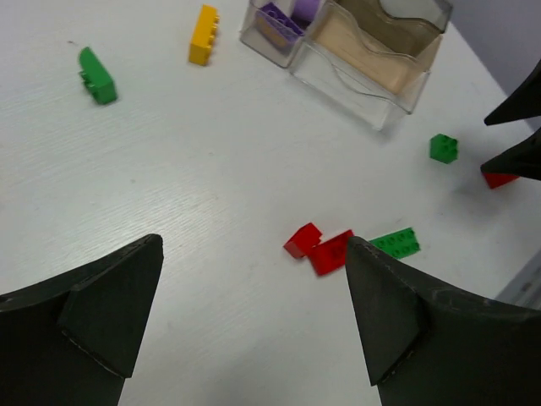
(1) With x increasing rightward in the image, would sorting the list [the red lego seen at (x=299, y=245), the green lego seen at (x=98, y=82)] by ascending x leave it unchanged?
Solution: no
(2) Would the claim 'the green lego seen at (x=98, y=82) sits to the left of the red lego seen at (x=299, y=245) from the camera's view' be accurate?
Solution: yes
